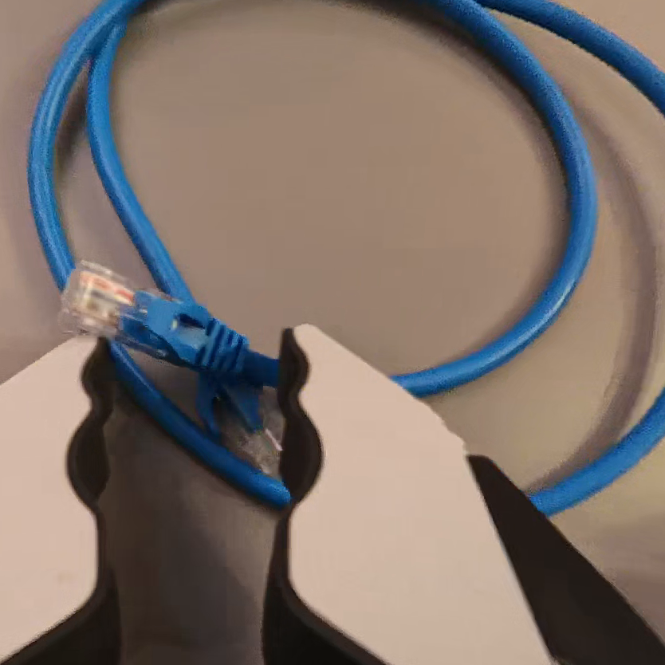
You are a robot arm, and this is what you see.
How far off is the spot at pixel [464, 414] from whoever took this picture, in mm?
~166 millimetres
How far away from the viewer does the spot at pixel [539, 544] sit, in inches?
~3.3 inches
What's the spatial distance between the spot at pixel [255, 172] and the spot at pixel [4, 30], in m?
~0.076 metres
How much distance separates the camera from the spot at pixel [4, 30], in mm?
~161 millimetres
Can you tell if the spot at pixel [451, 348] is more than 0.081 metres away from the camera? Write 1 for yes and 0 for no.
1
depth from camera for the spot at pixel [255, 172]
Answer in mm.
~169 millimetres
